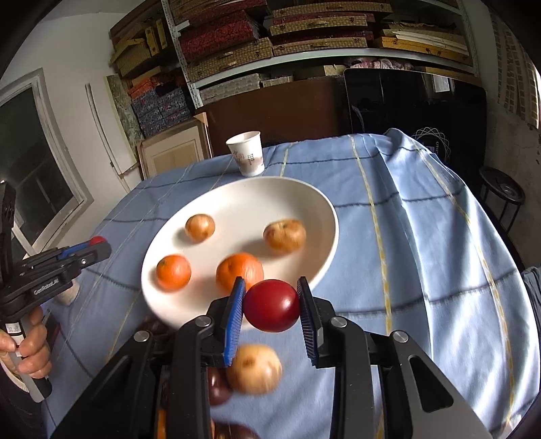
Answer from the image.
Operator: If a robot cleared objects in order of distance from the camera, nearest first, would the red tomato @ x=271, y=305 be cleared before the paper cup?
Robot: yes
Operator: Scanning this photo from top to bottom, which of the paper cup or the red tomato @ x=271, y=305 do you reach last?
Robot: the red tomato
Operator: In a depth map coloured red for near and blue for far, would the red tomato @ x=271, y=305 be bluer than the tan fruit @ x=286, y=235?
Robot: no
